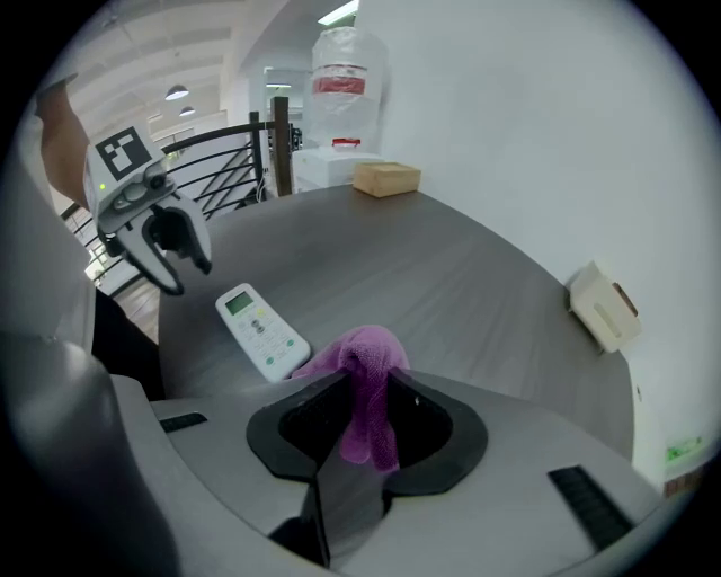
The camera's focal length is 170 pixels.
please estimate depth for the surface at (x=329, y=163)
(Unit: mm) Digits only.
480

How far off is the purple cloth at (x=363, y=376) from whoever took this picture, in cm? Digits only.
10.1

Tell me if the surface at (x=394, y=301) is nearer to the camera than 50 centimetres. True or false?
True.

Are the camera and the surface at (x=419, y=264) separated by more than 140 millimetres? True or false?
True.

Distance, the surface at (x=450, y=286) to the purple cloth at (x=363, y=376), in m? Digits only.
0.225

